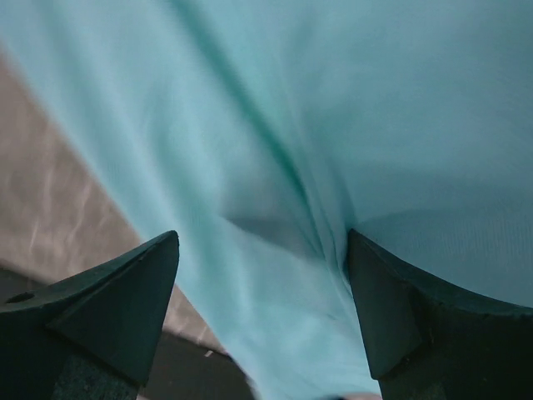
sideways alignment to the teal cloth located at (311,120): Right: 2.0 cm.
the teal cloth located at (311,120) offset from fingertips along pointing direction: 2.4 cm.
